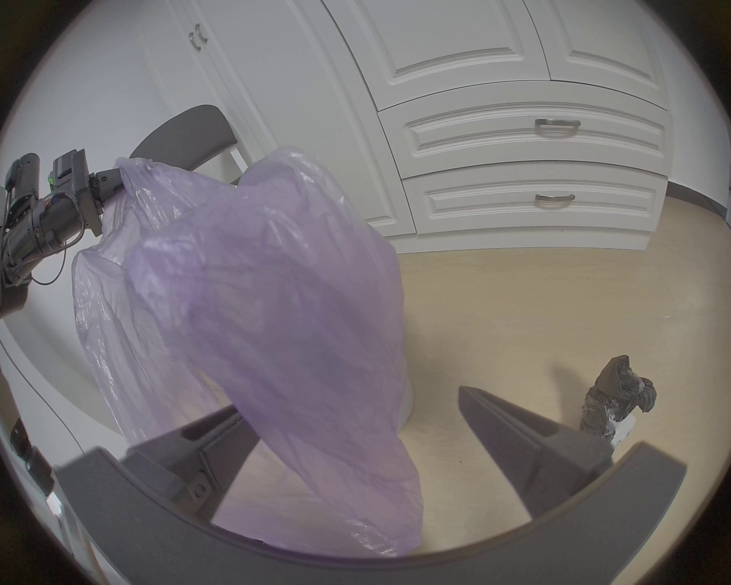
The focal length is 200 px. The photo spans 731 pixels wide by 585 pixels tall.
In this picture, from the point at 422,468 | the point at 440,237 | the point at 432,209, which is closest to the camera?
the point at 422,468

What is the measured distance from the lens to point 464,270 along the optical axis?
53.0 centimetres

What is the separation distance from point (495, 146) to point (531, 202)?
0.571ft

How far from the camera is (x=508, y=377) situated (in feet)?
1.001

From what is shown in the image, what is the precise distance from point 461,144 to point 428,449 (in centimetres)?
62.5

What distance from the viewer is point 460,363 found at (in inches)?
14.35

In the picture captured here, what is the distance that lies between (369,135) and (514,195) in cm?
39.7

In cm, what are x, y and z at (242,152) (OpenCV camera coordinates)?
(-44.4, -50.8, 54.8)

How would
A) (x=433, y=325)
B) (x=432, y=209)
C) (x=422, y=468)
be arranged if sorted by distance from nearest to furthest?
1. (x=422, y=468)
2. (x=433, y=325)
3. (x=432, y=209)

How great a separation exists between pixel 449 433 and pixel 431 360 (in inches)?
5.94

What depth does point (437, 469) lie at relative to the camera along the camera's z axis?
0.249 meters

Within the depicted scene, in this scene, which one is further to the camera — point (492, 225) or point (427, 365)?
point (492, 225)

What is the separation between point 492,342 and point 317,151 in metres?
0.667

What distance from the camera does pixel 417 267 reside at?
24.42 inches

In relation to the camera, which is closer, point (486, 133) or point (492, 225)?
point (486, 133)

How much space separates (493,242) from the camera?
20.60 inches

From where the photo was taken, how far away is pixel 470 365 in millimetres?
354

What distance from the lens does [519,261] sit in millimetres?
467

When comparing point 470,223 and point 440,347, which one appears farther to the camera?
point 470,223

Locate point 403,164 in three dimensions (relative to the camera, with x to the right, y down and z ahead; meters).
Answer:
(0.099, -0.329, 0.448)

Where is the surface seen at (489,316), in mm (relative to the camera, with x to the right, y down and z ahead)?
(285, 53, 407)

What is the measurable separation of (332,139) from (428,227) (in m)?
0.376

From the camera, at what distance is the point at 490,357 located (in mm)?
346
